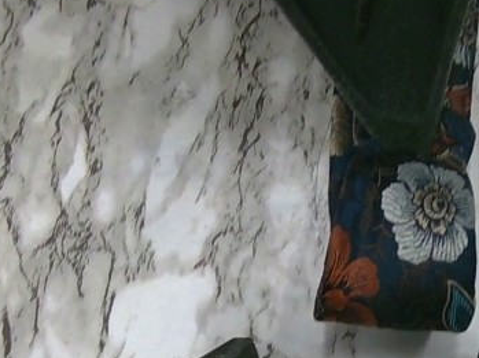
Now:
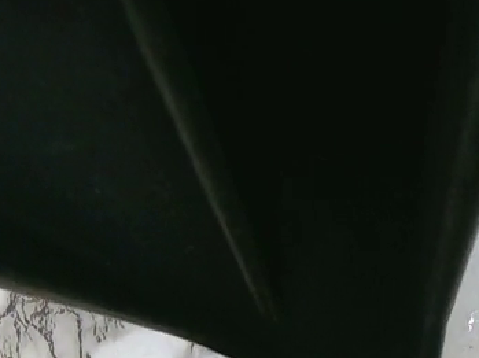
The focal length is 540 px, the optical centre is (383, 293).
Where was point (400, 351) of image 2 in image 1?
moved
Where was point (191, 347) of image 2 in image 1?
[216, 297]
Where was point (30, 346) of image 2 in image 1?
[59, 279]
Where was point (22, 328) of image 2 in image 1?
[56, 260]
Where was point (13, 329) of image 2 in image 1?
[47, 261]
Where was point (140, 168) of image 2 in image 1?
out of view
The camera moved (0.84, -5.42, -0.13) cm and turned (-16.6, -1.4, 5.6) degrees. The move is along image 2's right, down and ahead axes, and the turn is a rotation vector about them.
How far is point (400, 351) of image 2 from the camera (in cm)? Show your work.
Same point in image 1: it moved, so can't triangulate
Depth ≈ 8.0 cm
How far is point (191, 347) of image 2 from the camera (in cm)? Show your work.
Same point in image 1: (216, 297)
Lens distortion: small
With the camera's turn undone = (216, 297) rotated by (16.6, 1.4, -5.6) degrees = (218, 154)
Disparity in y = 154 − 347 = -193 px
Pixels from centre = 154 − 293 = -139 px
Depth = (focal length × move down − pixels from centre × move ahead) ÷ disparity = (540 × (-5.42) − (-139) × (-0.13)) ÷ (-193) = (-2926.8 − 18.07) ÷ (-193) = -2944.87 ÷ (-193) = 15.3 cm
